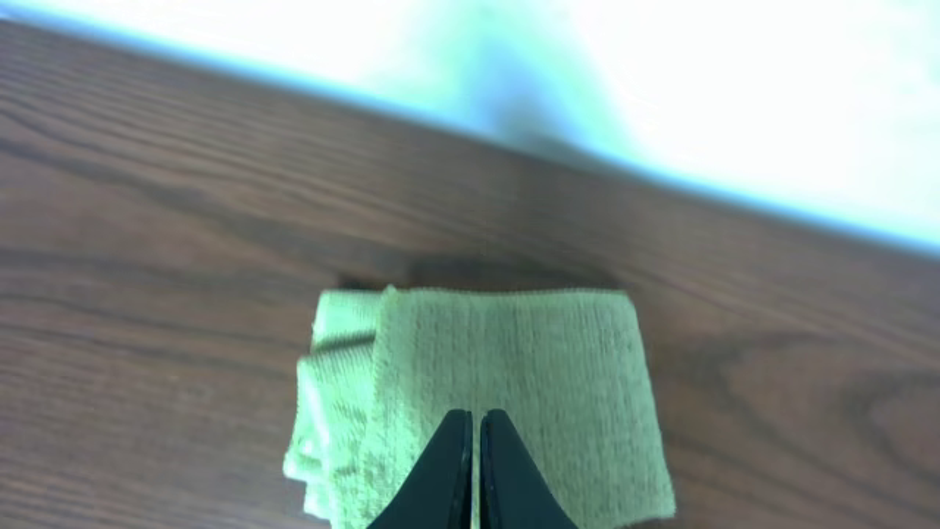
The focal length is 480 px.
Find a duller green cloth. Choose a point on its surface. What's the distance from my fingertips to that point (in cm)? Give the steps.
Where the fingertips would meet: pixel (468, 434), depth ≈ 9.5 cm
Duller green cloth: pixel (422, 351), depth ≈ 19.7 cm
Forward = object depth - fingertip depth = 19.7 - 9.5 = 10.2 cm
Right of the fingertips ≈ -2.0 cm
Down from the fingertips ≈ 0.2 cm
Distance = sqrt(forward^2 + right^2 + down^2) = sqrt(10.2^2 + (-2.0)^2 + 0.2^2) = 10.4 cm
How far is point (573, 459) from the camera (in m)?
0.199
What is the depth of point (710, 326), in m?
0.261
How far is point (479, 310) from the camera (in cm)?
21.1
